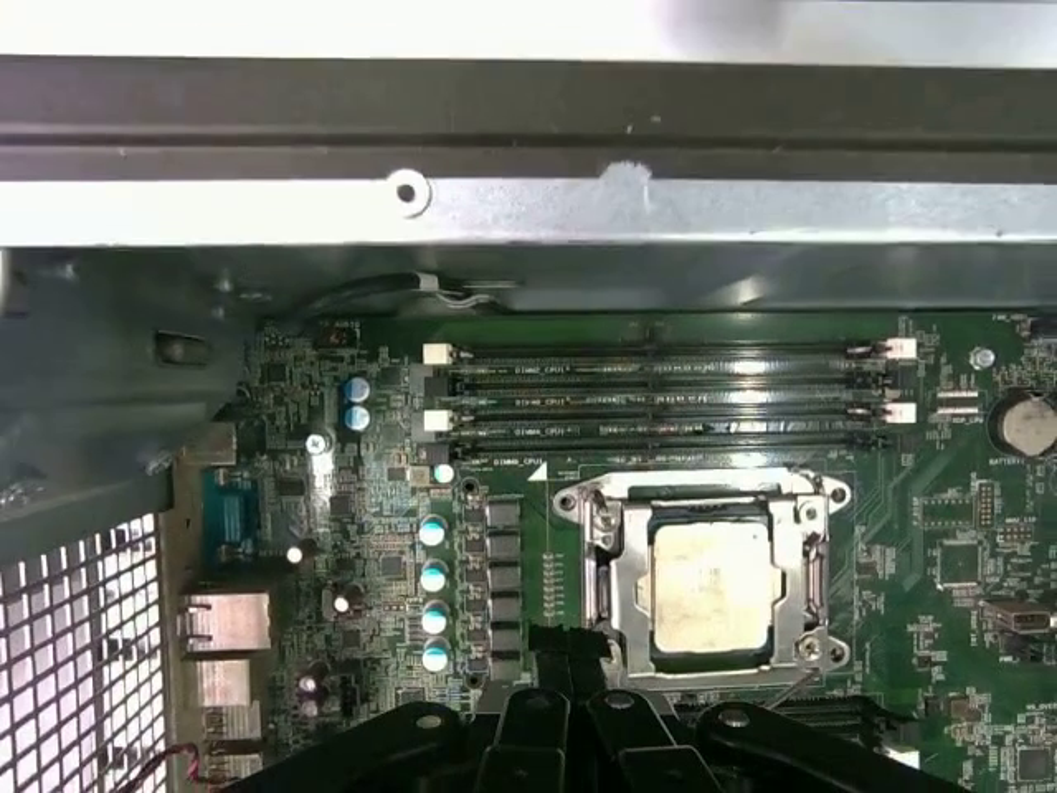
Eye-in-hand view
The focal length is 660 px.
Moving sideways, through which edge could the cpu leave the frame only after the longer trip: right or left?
left
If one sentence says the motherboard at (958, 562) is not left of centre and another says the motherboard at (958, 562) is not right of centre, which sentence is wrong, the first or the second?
the second
